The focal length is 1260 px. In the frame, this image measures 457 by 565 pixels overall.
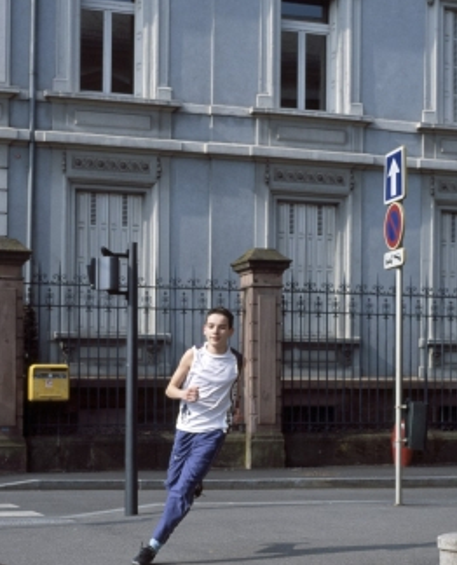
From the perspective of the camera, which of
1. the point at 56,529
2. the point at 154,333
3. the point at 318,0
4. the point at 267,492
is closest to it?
the point at 56,529

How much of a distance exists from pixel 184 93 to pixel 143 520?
12.4 m

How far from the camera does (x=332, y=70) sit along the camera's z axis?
23.4 m

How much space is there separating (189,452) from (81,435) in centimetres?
868

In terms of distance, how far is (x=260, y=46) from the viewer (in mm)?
22812

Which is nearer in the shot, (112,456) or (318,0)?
(112,456)

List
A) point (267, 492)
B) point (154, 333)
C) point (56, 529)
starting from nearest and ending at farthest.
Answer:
point (56, 529) → point (267, 492) → point (154, 333)

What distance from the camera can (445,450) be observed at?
18.8m

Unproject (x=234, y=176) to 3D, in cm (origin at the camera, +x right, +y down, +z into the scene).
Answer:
(11, -184, 2228)

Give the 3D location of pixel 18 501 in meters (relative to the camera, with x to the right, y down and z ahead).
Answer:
(-2.27, 2.36, 13.53)

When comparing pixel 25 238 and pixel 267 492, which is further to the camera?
pixel 25 238

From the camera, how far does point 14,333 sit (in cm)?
1666

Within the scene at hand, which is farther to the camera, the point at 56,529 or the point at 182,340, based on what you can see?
the point at 182,340

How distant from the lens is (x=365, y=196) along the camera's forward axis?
23076 mm

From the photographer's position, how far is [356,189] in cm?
2302

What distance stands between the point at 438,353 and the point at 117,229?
599 centimetres

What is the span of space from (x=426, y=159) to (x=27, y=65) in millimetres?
7416

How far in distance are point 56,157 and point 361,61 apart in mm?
6003

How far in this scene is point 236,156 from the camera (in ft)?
72.9

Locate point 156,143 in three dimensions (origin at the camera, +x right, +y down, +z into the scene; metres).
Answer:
(-1.23, -2.34, 21.61)

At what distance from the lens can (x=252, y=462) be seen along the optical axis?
17.4m

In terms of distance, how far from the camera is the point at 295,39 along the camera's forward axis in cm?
2330

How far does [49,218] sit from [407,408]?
30.3ft
